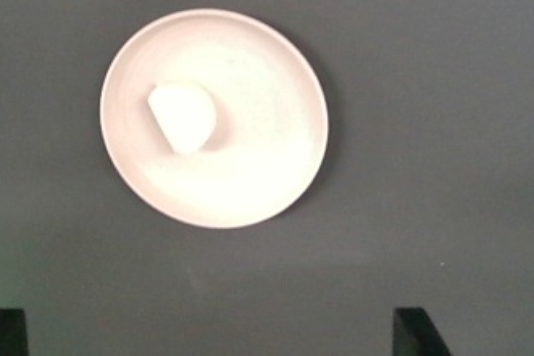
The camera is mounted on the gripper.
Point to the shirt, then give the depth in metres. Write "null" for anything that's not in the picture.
null
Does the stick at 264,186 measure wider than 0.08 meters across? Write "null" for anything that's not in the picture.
null
Where in the image can you see a plate? Write "null" for anything that's not in the picture.
270,144
